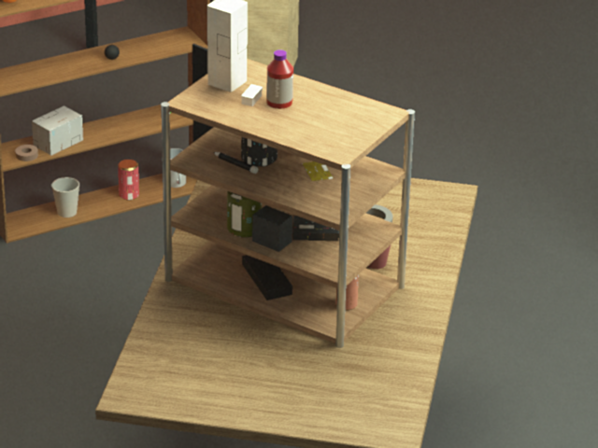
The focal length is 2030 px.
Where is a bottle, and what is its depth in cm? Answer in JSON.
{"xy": [279, 81], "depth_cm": 481.1}
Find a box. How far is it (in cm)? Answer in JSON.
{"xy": [312, 231], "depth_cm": 496.7}
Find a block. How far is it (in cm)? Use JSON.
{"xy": [251, 95], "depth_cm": 485.6}
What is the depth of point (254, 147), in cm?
490.8
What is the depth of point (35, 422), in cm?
572.5
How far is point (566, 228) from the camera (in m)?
6.61
